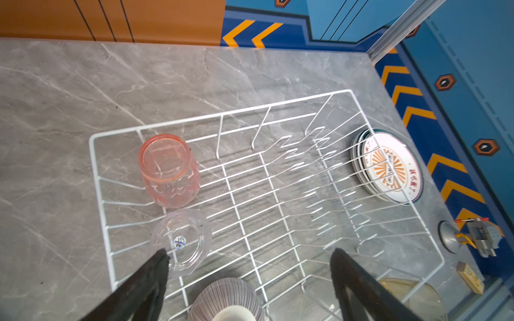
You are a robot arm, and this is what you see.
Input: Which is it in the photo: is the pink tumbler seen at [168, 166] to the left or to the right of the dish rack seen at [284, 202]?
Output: Left.
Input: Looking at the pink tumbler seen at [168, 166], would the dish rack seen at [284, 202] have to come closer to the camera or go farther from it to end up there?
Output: Closer.
